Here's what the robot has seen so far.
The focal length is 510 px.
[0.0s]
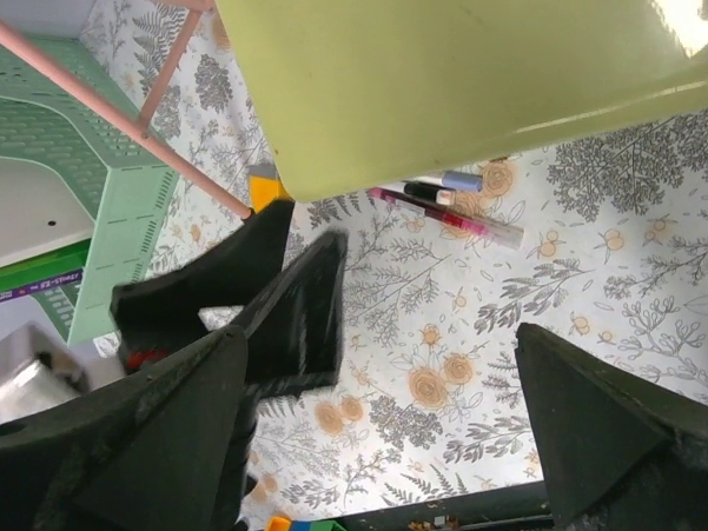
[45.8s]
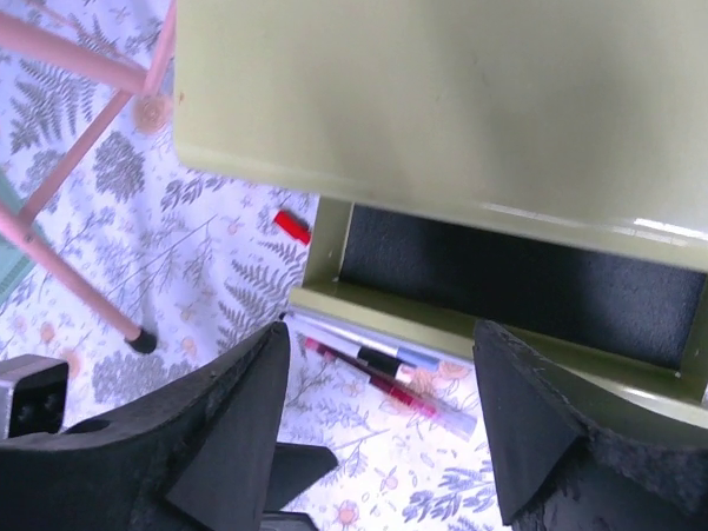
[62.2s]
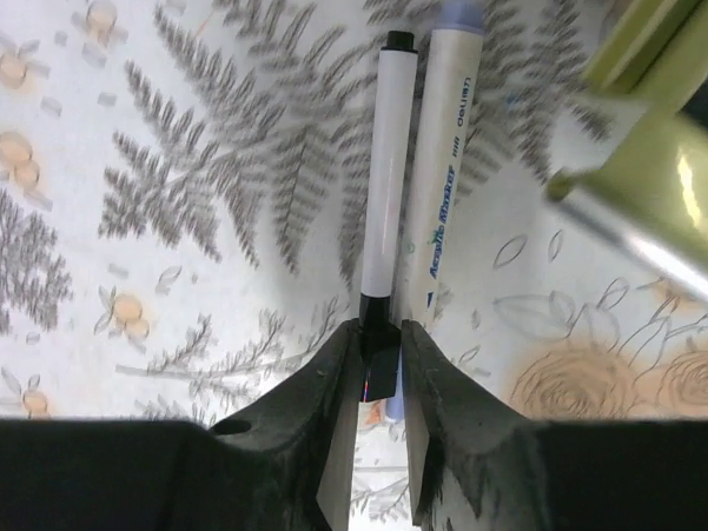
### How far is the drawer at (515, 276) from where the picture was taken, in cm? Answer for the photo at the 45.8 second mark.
The distance between the lens and the drawer at (515, 276) is 33.0 cm.

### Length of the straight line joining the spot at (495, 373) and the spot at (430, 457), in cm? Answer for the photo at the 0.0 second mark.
distance from the spot at (495, 373) to the spot at (430, 457) is roughly 12.5 cm

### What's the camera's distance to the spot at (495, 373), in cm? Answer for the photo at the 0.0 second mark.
The camera is separated from the spot at (495, 373) by 42.9 cm.

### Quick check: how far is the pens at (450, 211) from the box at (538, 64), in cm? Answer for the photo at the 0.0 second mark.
The direct distance between the pens at (450, 211) and the box at (538, 64) works out to 23.5 cm.

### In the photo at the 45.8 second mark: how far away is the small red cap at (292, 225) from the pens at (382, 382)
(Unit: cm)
A straight line from the pens at (382, 382) to the small red cap at (292, 225) would be 13.6 cm long.

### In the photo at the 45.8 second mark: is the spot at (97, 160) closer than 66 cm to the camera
Yes

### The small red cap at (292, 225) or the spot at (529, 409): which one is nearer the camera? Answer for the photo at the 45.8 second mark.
Of the spot at (529, 409) and the small red cap at (292, 225), the one nearer the lens is the spot at (529, 409).

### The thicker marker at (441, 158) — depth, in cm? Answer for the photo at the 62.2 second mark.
The depth of the thicker marker at (441, 158) is 13.7 cm.

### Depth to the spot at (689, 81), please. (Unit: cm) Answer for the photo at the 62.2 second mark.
The depth of the spot at (689, 81) is 6.7 cm.

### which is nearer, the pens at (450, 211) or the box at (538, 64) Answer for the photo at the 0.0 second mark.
Comparing the pens at (450, 211) and the box at (538, 64), the smaller distance from the camera belongs to the box.

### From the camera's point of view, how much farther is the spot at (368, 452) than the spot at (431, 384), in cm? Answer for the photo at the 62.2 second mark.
Taking the spot at (431, 384) as the reference, the spot at (368, 452) is farther away by 9.1 cm.

